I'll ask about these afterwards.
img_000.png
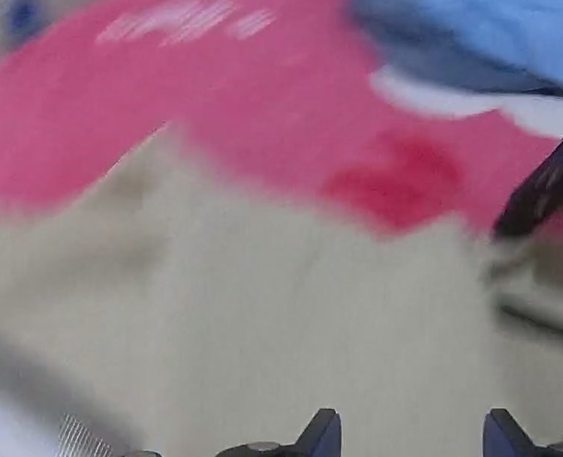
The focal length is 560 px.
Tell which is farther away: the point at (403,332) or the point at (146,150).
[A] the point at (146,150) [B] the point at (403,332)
[A] the point at (146,150)
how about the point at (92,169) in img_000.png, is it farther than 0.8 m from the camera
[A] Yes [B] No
[B] No
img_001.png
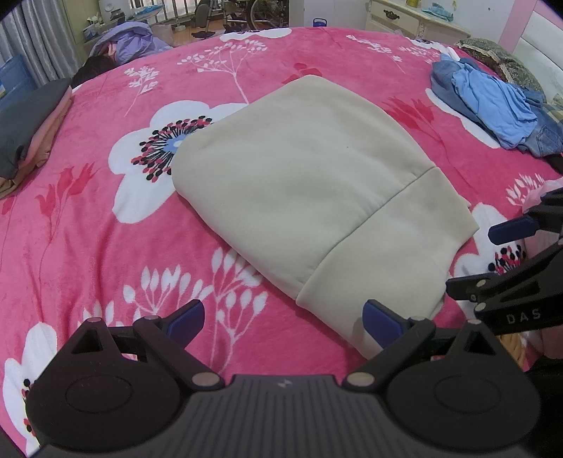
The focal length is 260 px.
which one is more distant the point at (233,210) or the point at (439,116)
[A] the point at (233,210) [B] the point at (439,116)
[B] the point at (439,116)
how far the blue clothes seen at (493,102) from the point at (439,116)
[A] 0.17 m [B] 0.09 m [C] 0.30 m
[A] 0.17 m
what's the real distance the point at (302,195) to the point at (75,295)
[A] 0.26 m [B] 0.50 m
[A] 0.26 m
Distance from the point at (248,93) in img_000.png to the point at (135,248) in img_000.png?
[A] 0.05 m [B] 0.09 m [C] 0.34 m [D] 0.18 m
[D] 0.18 m
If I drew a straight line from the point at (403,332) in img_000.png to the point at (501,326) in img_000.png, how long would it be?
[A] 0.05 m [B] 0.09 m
[A] 0.05 m
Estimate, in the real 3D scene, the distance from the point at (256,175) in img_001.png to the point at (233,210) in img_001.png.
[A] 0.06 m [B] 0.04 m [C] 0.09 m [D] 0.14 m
[B] 0.04 m
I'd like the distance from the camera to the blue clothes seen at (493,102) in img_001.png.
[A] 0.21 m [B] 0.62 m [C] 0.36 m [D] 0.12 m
[C] 0.36 m
